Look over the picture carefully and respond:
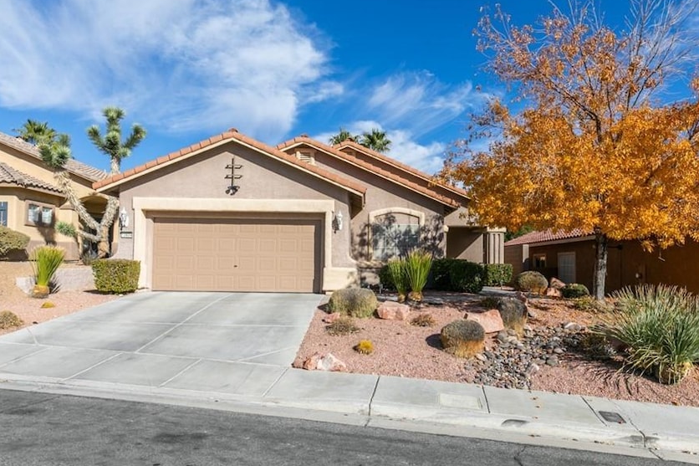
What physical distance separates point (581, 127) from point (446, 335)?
606 cm

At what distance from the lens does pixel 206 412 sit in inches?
260

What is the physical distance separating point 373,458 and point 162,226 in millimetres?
12703

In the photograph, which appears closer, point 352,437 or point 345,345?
point 352,437

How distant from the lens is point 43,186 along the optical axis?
22334 millimetres

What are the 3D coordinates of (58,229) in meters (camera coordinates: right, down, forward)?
(-11.53, -0.12, 21.33)

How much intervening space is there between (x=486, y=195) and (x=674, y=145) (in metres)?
3.85

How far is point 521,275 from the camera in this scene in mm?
21566

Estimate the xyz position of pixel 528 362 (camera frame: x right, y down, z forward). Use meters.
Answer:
(3.09, 2.23, 8.79)

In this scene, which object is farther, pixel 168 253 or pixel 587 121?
pixel 168 253

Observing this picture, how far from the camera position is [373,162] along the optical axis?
23.1 metres

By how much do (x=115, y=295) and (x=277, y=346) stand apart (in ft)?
22.9

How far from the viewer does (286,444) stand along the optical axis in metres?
5.44

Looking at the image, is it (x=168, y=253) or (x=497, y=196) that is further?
(x=168, y=253)

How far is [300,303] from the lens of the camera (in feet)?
45.5

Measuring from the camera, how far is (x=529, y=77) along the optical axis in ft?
39.6

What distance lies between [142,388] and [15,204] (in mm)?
17144

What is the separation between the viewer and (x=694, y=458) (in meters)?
5.54

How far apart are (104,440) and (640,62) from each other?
12610 millimetres

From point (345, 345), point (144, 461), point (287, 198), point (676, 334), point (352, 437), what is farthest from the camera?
point (287, 198)

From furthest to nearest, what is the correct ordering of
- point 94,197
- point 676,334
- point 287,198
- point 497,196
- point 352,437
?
point 94,197 > point 287,198 > point 497,196 > point 676,334 > point 352,437

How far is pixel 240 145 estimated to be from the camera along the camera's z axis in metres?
15.9

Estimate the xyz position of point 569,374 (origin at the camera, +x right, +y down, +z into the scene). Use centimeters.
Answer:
(359, 230, 829)
